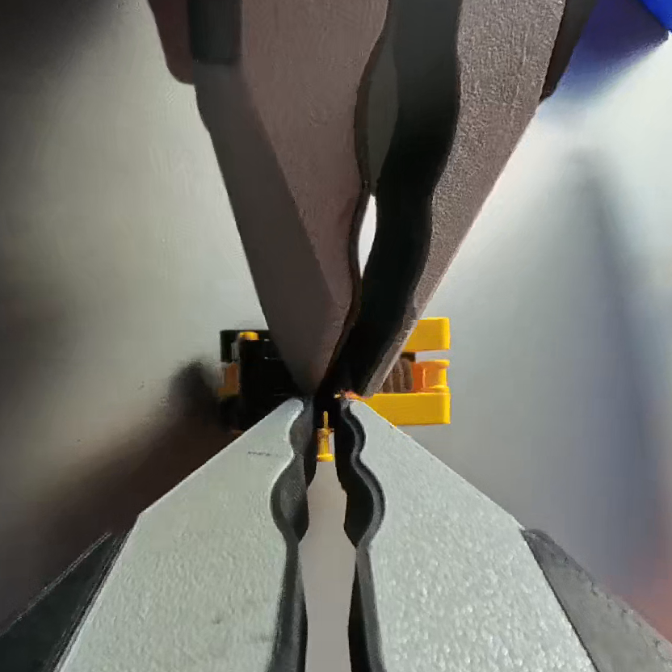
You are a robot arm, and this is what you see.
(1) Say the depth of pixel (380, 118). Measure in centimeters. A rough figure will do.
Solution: 14cm
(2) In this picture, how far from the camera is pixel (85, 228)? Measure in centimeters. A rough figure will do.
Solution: 16cm
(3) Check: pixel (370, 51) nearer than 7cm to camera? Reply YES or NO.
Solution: NO
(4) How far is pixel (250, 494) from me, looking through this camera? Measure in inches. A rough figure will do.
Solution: 4in
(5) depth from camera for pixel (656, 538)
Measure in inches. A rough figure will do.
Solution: 11in
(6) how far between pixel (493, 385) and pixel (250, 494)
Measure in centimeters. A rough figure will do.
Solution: 16cm
